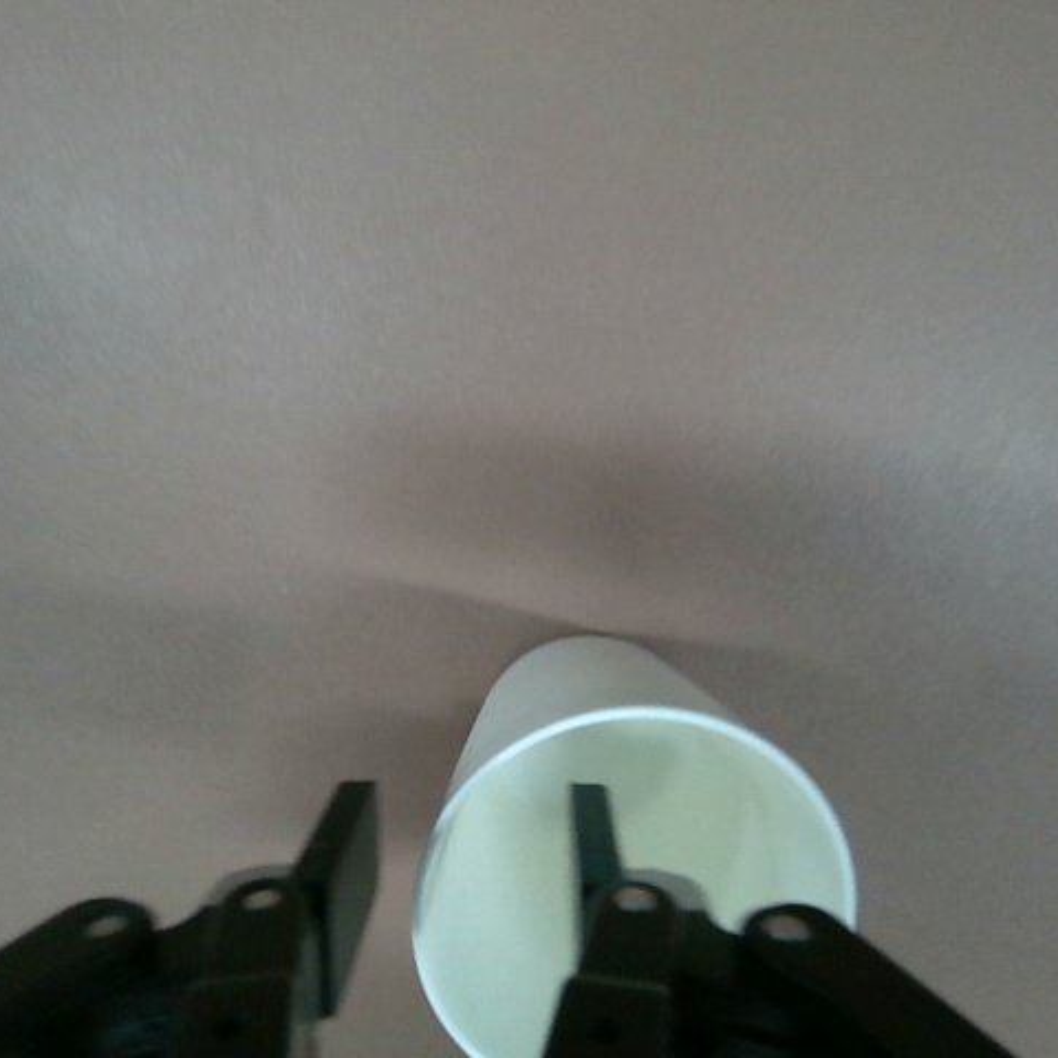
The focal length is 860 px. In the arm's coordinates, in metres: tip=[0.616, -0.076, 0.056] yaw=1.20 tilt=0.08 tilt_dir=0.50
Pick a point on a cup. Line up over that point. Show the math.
Cup: pixel (719, 810)
Where the gripper would land: (469, 741)
Offset right in the picture ≈ 0.061 m
Offset up in the picture ≈ -0.013 m
Picture right, in the arm's axes = (cos(yaw), sin(yaw)) = (cos(1.20), sin(1.20)) = (0.362, 0.932)
Picture up, in the arm's axes = (-sin(yaw), cos(yaw)) = (-0.932, 0.362)
Move = offset right × picture right + offset up × picture up = 0.061 × (0.362, 0.932) + (-0.013) × (-0.932, 0.362) = (0.034, 0.052) m
Goal = tip + move = (0.616, -0.076) + (0.034, 0.052) = (0.650, -0.024) m
Length of the move = √(0.034² + 0.052²) = 0.062 m
Lined up before the move (within 0.02 m)? 0.062 ≥ 0.02, so no
